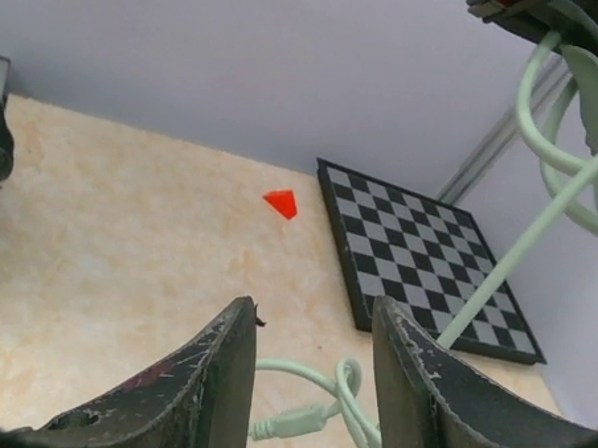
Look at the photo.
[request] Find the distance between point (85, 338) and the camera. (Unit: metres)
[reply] About 0.497 metres from the camera.
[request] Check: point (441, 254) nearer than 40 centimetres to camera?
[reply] no
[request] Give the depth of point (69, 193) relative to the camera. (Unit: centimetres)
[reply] Somewhere near 60.7 centimetres.
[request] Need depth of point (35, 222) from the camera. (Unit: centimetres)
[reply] That's 56.0 centimetres.
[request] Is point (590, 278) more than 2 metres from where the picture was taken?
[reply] no
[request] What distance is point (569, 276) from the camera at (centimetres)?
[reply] The camera is 81.5 centimetres from point (569, 276).
